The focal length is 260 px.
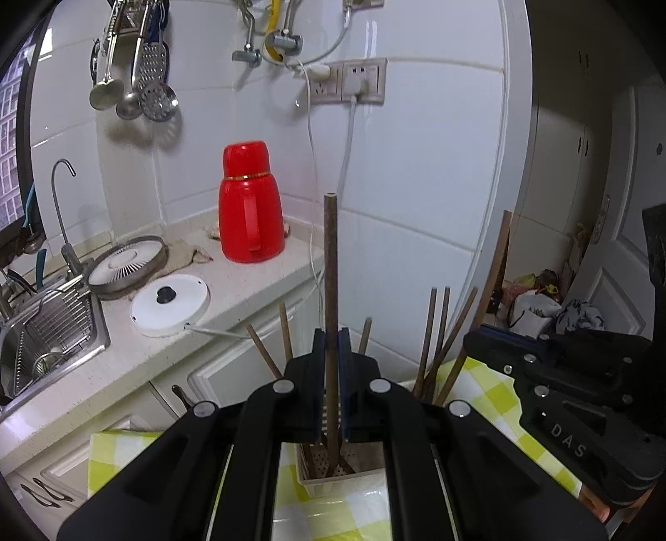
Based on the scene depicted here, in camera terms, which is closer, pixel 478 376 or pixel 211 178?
pixel 478 376

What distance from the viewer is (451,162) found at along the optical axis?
342 millimetres

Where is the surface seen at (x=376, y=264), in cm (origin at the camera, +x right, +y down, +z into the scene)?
(9.0, -2.0, 52.0)

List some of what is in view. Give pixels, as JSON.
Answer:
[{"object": "dark chopstick", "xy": [330, 266]}]

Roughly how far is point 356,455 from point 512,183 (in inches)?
23.01

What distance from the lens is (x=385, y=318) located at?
56.5 centimetres

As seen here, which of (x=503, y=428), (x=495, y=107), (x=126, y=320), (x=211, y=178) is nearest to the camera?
(x=495, y=107)

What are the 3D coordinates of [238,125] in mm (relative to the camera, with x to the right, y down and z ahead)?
(-261, -416, 598)

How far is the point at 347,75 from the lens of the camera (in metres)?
0.363

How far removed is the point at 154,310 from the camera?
33.8 centimetres

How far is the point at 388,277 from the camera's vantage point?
513 mm

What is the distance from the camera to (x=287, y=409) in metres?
0.073

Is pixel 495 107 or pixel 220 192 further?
pixel 220 192

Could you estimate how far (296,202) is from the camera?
1.924ft

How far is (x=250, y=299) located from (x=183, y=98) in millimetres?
553

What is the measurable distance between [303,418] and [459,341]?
2.311ft

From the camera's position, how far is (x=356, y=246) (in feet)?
1.747

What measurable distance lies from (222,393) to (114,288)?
1.032 feet
